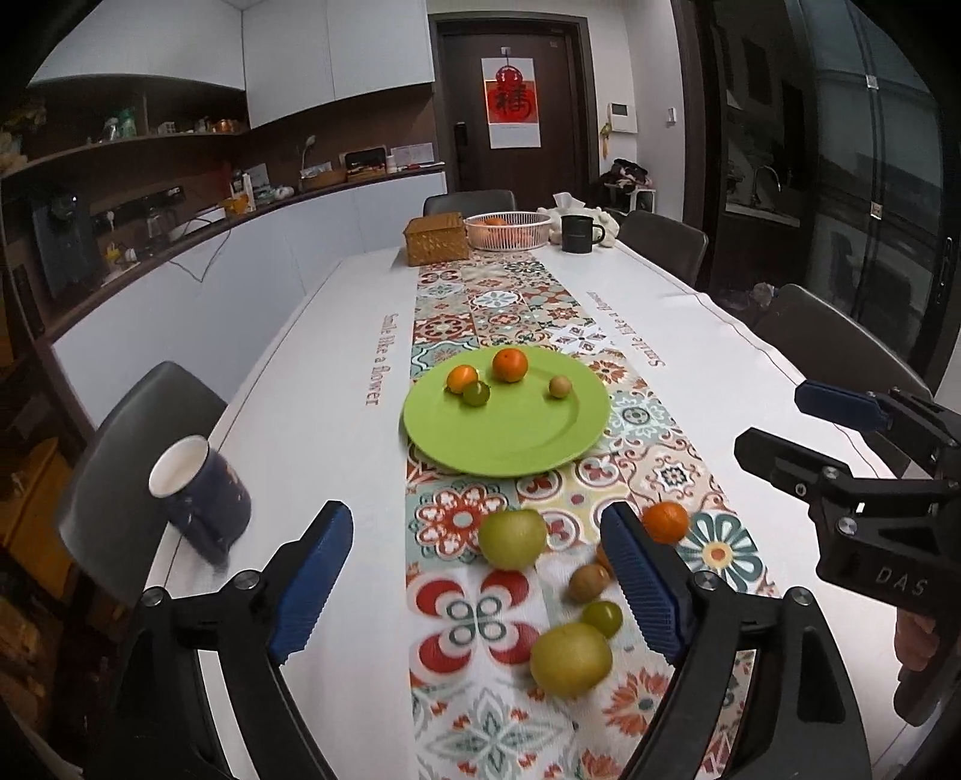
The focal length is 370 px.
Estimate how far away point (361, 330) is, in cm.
61.2
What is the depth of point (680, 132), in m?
1.32
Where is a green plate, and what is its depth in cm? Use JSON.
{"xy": [525, 431], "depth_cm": 36.9}
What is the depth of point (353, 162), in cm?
167.0
